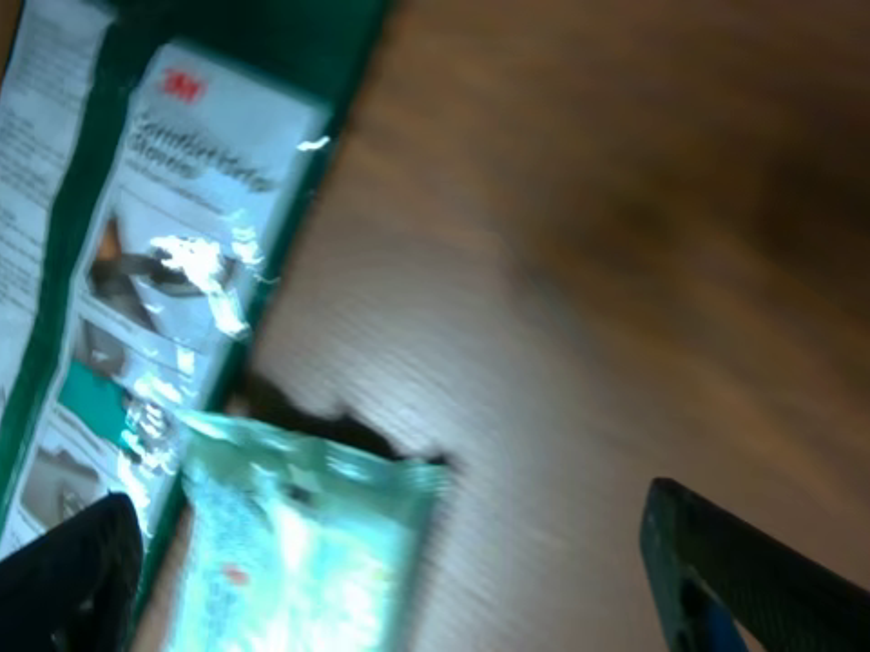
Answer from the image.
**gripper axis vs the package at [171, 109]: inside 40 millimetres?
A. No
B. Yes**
A. No

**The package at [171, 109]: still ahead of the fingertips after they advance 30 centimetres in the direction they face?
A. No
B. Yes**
A. No

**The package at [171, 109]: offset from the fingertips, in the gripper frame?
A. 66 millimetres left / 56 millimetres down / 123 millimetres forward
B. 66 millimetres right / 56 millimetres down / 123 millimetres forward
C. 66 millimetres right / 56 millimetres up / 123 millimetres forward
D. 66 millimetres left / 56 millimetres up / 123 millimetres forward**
D. 66 millimetres left / 56 millimetres up / 123 millimetres forward

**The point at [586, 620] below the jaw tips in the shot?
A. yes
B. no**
A. yes

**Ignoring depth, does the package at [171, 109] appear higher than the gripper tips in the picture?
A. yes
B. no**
A. yes

